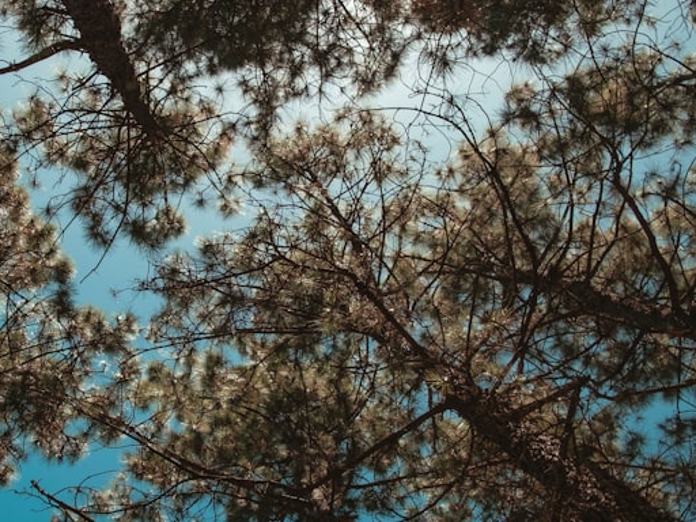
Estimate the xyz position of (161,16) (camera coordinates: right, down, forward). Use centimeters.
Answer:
(-114, -147, 402)

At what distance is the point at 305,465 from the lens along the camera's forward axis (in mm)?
5146

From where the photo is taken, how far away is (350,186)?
4133mm

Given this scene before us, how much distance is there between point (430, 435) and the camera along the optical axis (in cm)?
536

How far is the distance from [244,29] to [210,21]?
21 cm

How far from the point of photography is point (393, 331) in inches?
122

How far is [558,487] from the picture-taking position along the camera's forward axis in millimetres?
2518

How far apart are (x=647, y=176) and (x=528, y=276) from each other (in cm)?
243

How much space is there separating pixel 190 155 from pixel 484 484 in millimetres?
2681

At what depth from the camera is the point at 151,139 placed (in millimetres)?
3968

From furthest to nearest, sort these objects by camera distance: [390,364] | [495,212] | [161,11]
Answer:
[495,212] → [161,11] → [390,364]

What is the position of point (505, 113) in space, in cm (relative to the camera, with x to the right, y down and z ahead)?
(100, -98, 489)

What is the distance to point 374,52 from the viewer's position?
4466 mm

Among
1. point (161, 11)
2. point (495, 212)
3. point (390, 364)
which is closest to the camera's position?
point (390, 364)

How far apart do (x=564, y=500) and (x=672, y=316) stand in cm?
144

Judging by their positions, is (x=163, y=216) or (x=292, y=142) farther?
(x=292, y=142)

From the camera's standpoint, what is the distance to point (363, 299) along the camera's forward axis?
3.59 metres

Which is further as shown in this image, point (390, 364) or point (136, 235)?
point (136, 235)

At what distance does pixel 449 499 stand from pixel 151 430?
2346 millimetres

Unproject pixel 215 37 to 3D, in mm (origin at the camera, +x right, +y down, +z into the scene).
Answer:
(-815, -1342, 4058)

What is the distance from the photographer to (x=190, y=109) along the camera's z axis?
458 centimetres

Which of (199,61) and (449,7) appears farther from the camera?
(199,61)

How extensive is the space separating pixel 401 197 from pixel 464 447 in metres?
1.89
